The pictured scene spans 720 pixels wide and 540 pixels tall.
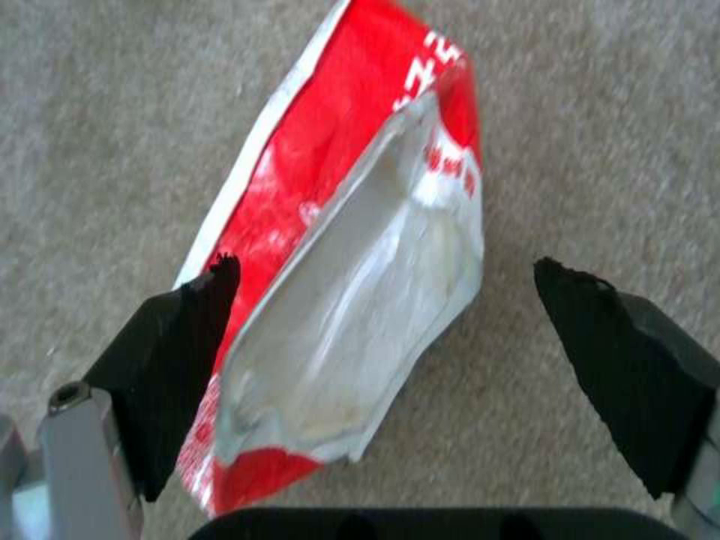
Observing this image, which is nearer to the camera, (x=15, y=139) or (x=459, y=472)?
(x=459, y=472)

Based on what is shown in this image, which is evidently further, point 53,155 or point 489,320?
point 53,155

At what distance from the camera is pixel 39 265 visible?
163mm

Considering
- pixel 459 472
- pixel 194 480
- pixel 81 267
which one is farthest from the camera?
pixel 81 267

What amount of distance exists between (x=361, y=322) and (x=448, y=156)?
52 millimetres

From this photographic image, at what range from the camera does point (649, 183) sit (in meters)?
0.141

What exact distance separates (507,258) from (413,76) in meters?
0.064

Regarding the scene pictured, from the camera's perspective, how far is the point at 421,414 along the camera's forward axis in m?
0.142

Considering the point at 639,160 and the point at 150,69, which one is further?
the point at 150,69

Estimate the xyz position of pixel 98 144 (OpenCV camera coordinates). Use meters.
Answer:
(-0.120, -0.043, 0.165)

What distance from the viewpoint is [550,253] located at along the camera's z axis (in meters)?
0.142

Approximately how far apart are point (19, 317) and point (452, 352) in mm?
189

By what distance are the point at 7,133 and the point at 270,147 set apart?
13.4 cm

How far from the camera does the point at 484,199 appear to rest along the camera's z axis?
0.147 m

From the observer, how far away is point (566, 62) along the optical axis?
0.486 feet

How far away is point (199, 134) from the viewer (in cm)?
16.1

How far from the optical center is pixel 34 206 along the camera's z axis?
0.166 m

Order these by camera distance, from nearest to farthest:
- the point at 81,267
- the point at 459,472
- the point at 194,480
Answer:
the point at 194,480 < the point at 459,472 < the point at 81,267

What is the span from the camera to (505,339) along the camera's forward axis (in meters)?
0.141

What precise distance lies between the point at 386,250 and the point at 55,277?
0.491ft

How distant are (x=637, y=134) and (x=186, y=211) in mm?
187

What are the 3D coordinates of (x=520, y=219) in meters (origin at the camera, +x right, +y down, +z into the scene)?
(0.063, -0.015, 0.145)

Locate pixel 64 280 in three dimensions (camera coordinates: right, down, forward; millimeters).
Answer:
(-132, 4, 161)
